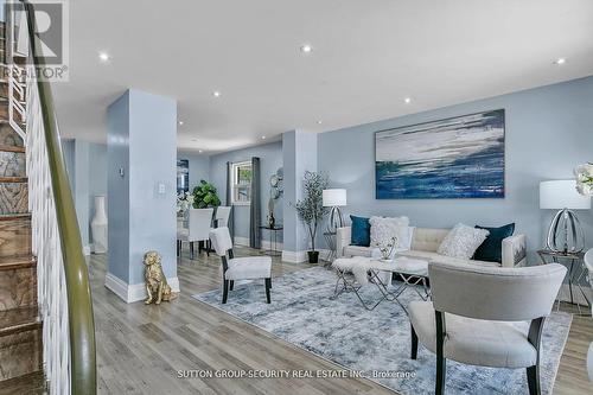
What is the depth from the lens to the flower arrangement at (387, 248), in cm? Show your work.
Edge pixels: (390, 237), (390, 260)
True size across the view ≈ 25.6 cm
Size in pixels = 260 − 237 = 23 px
Focal length ≈ 310 px
Distance from the camera = focal length × true size / size in pixels = 310 × 25.6 / 23 = 345.0 cm
